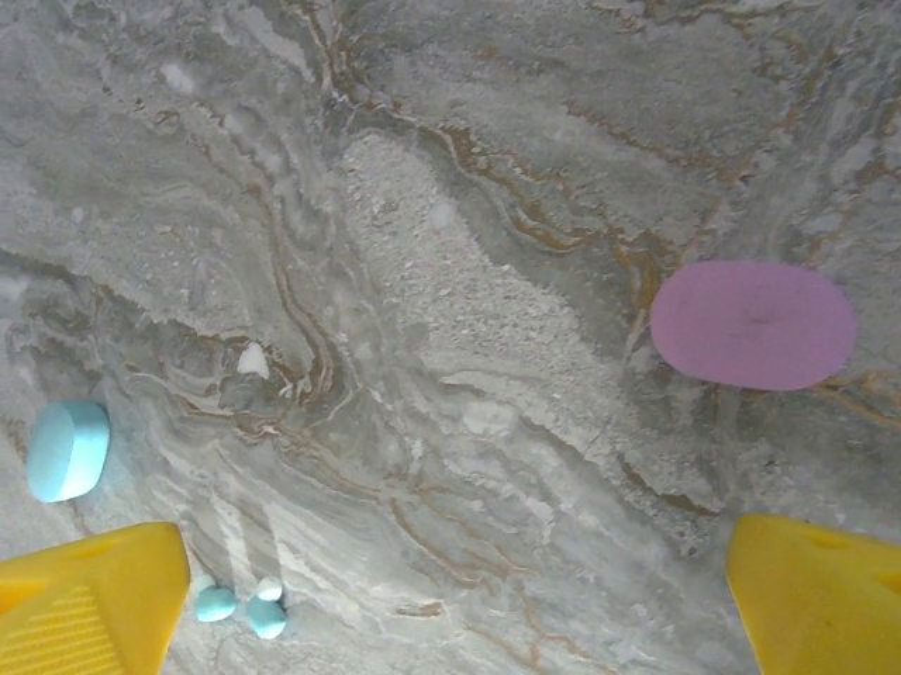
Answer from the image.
A gripper closing on the pink case needs an opening of about 4.1 cm.
The range from the camera to the pink case is 17.3 cm.
